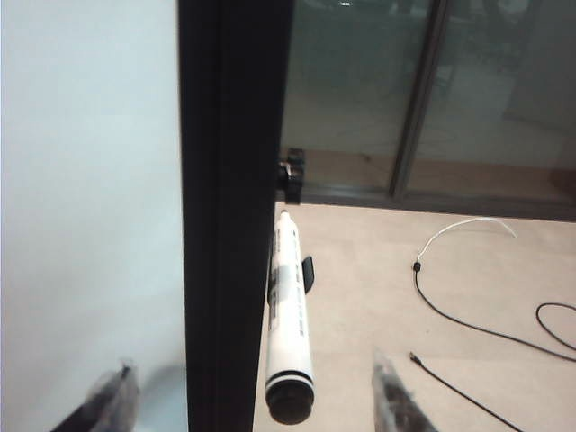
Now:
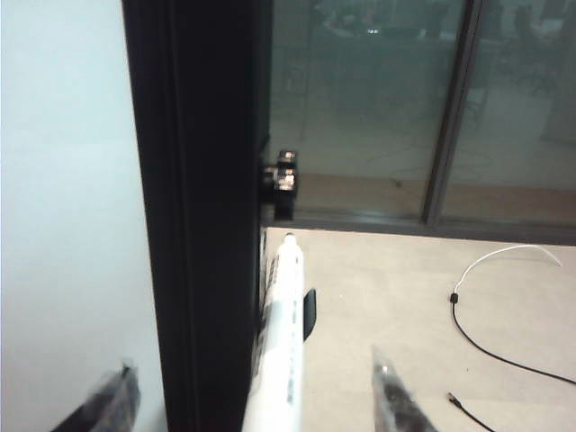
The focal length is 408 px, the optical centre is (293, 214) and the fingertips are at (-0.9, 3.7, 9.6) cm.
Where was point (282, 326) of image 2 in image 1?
[291, 283]
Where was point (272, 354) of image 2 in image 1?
[284, 303]
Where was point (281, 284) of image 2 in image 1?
[284, 252]
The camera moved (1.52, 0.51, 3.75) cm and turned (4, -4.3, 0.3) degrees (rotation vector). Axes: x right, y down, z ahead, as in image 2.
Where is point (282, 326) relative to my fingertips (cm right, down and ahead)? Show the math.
In image 1: (291, 283)
Lens distortion: small
Without the rotation = (291, 283) rotated by (-4, 4.3, -0.3) degrees = (322, 313)
Disparity in x = 322 − 282 = 40 px
Pixels from centre = 322 − 293 = 29 px
Depth = (focal length × move right − pixels from centre × move ahead) ÷ disparity = (408 × 1.52 − 29 × 3.75) ÷ 40 = (620.16 − 108.75) ÷ 40 = 511.41 ÷ 40 = 12.8 cm
Right of the camera = (x − centre x) × depth ÷ focal length = (282 − 293) × 12.8 ÷ 408 = -0.3 cm
Down from the camera = (y − centre y) × depth ÷ focal length = (326 − 214) × 12.8 ÷ 408 = 3.5 cm
From the fingertips = (right, down, depth) − fingertips = (-0.3, 3.5, 12.8) − (-0.9, 3.7, 9.6) = (0.6, -0.2, 3.2) cm
Would closing now pinch that exact spot? no
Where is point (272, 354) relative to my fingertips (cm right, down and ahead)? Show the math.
In image 1: (284, 303)
Lens distortion: small
Without the rotation = (284, 303) rotated by (-4, 4.3, -0.3) degrees = (315, 333)
Disparity in x = 315 − 272 = 43 px
Pixels from centre = 315 − 293 = 22 px
Depth = (focal length × move right − pixels from centre × move ahead) ÷ disparity = (408 × 1.52 − 22 × 3.75) ÷ 43 = (620.16 − 82.5) ÷ 43 = 537.66 ÷ 43 = 12.5 cm
Right of the camera = (x − centre x) × depth ÷ focal length = (272 − 293) × 12.5 ÷ 408 = -0.6 cm
Down from the camera = (y − centre y) × depth ÷ focal length = (354 − 214) × 12.5 ÷ 408 = 4.3 cm
From the fingertips = (right, down, depth) − fingertips = (-0.6, 4.3, 12.5) − (-0.9, 3.7, 9.6) = (0.3, 0.6, 2.9) cm
Would closing now pinch that exact spot? no
